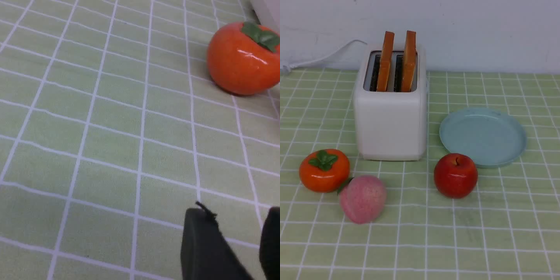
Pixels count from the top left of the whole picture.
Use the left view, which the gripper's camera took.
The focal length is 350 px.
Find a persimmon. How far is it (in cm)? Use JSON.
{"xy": [249, 58], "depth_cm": 33.6}
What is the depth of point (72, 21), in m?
0.395
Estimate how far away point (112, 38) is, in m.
0.393
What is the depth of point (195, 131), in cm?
31.6
